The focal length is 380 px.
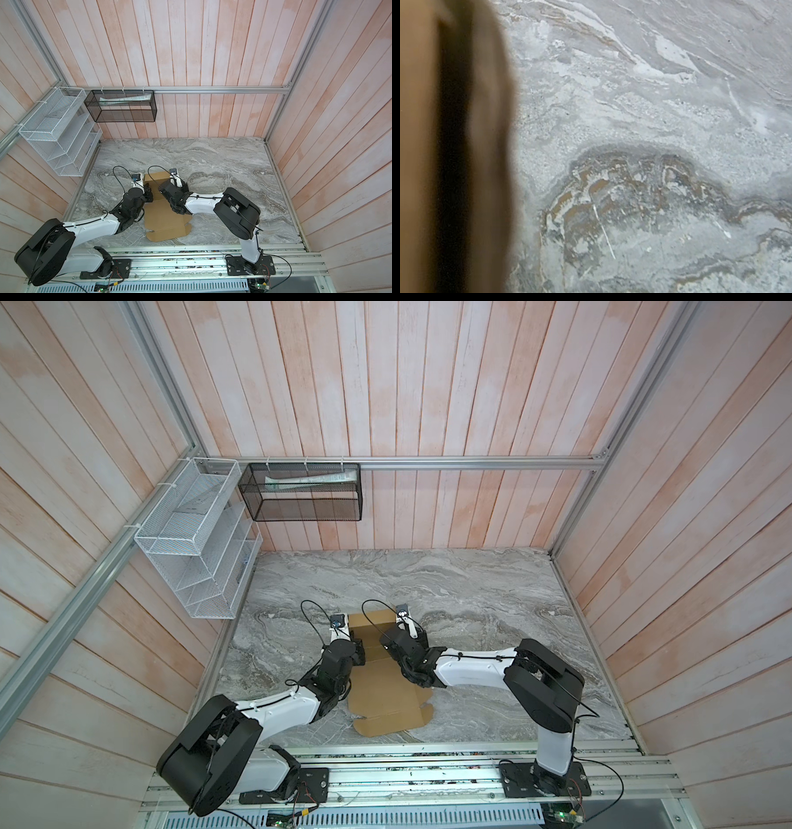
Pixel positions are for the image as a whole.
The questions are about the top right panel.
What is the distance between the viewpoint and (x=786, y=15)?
1.288ft

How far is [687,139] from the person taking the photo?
10.80 inches

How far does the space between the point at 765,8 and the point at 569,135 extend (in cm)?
24.1

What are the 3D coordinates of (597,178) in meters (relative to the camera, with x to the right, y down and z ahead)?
(-0.002, 0.016, 0.232)

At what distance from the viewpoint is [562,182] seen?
0.220 m

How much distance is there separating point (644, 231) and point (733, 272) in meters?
0.049

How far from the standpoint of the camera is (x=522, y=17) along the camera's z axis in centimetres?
26.8

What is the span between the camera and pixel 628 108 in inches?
10.50

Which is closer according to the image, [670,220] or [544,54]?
[670,220]

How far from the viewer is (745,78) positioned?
0.328 meters

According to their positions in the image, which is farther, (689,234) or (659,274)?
(689,234)

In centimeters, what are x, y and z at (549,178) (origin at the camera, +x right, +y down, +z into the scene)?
(-2.6, 1.6, 21.8)

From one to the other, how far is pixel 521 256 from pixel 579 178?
5.5 centimetres

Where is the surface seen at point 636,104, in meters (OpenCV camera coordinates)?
(0.024, -0.026, 0.271)

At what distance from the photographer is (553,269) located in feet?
0.642

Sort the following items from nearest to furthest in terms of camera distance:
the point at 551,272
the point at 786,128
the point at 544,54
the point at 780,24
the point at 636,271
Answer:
the point at 551,272 < the point at 636,271 < the point at 544,54 < the point at 786,128 < the point at 780,24

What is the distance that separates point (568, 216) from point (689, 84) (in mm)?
140

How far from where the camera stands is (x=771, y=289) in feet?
0.807

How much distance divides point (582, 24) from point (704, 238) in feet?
0.500

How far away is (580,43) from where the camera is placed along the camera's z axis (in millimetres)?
279

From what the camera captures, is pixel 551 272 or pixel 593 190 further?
pixel 593 190

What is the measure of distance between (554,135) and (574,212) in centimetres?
4.4

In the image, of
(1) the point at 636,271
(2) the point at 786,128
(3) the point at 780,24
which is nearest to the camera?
(1) the point at 636,271
